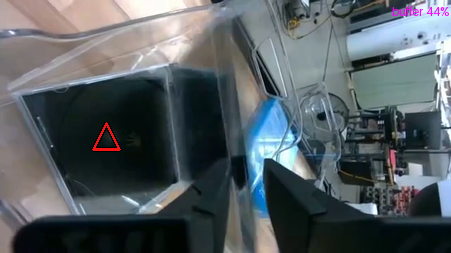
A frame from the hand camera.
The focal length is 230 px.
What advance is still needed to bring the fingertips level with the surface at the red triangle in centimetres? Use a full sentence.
Measured along the approach axis, the fingertips are short of the surface at the red triangle by 8.9 centimetres.

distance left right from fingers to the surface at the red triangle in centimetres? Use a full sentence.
The lateral shift required before the jaws line up with the surface at the red triangle is 11.8 centimetres left.

